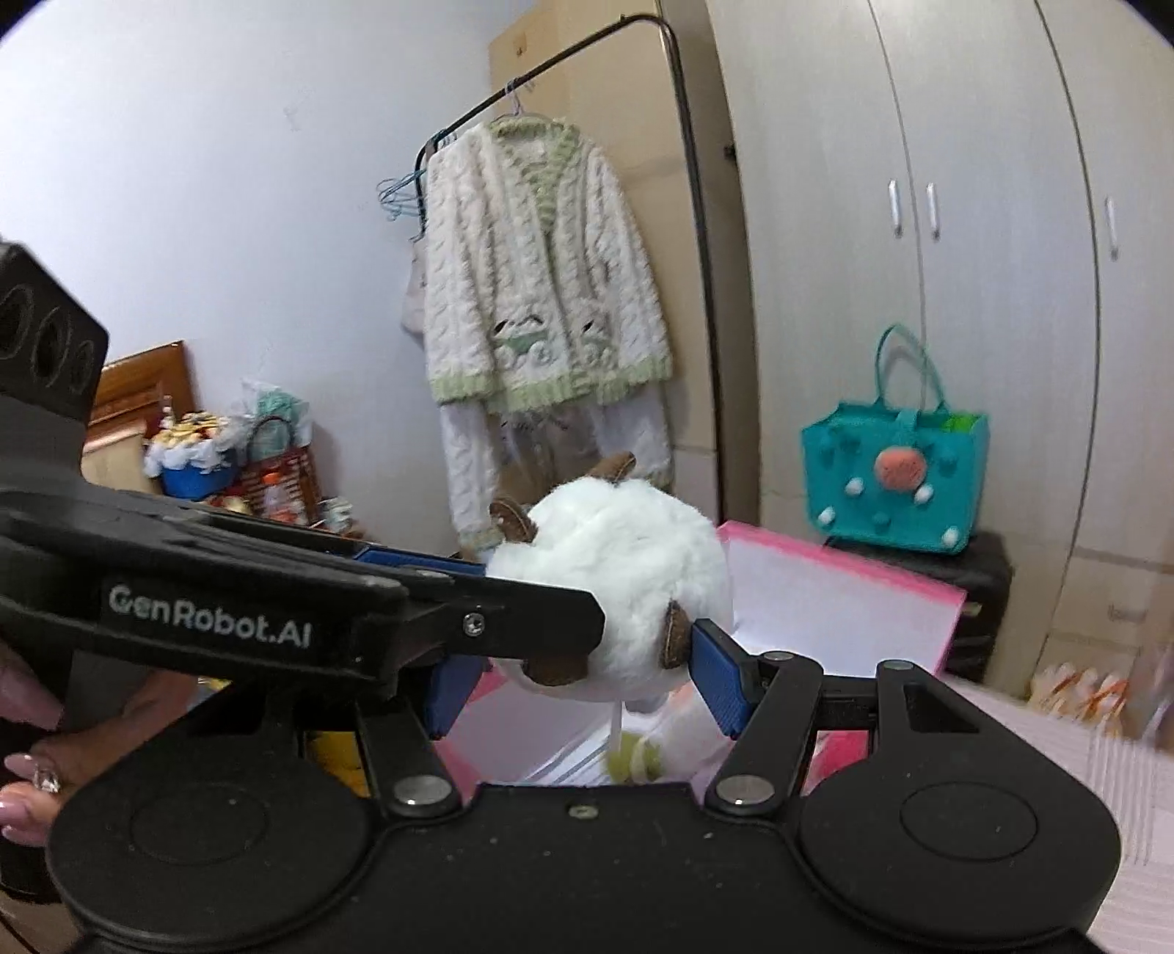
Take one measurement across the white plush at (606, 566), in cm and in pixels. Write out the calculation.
Actual span ≈ 6.9 cm
Edges: (597, 477), (621, 699)
Apparent span = √((621 − 597)² + (699 − 477)²) = 223 px
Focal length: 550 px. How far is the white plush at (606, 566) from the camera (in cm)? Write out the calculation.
Distance from the camera = focal length × actual span ÷ apparent span = 550 × 6.9 ÷ 223 = 17.0 cm
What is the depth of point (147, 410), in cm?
105.3
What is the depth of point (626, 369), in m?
1.216
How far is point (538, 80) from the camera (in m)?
1.253
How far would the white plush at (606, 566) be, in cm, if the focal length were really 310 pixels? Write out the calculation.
Distance from the camera = focal length × actual span ÷ apparent span = 310 × 6.9 ÷ 223 = 9.6 cm
